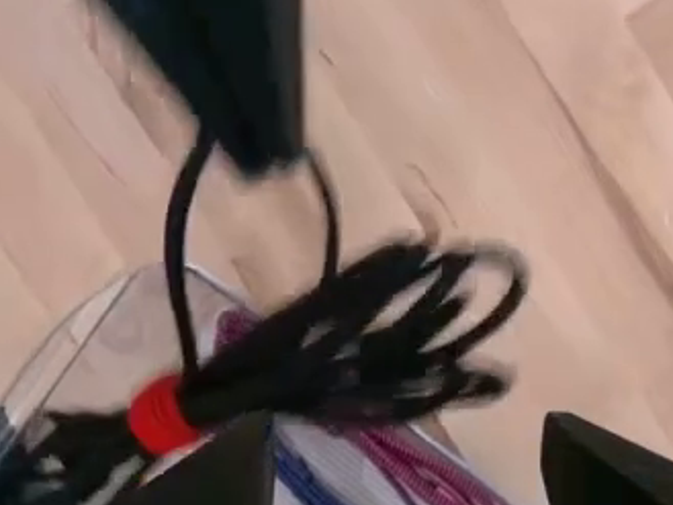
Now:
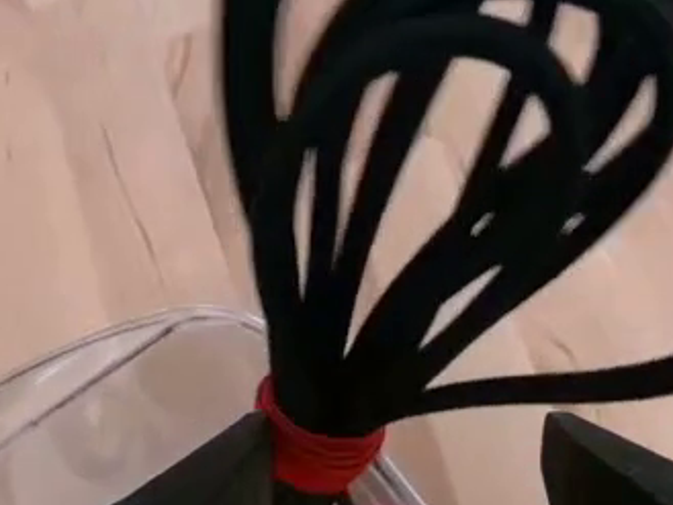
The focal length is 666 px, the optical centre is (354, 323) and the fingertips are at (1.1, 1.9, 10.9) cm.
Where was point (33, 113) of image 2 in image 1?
out of view
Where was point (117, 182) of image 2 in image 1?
[79, 136]
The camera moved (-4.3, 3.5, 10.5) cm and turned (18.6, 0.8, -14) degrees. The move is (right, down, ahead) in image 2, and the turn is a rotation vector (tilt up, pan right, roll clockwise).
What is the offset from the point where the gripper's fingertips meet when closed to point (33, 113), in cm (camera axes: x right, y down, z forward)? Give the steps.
Match in image 1: out of view, so can't triangulate
Estimated depth ≈ 26.5 cm
Right of the camera = (x - centre x) * depth / focal length = (33 - 354) * 26.5 / 666 = -12.8 cm
Down from the camera = (y - centre y) * depth / focal length = (113 - 323) * 26.5 / 666 = -8.4 cm
Offset = (right, down, depth) - fingertips = (-12.8, -8.4, 26.5) - (1.1, 1.9, 10.9) = (-13.9, -10.3, 15.6) cm
Is that point where the fingertips would close? no
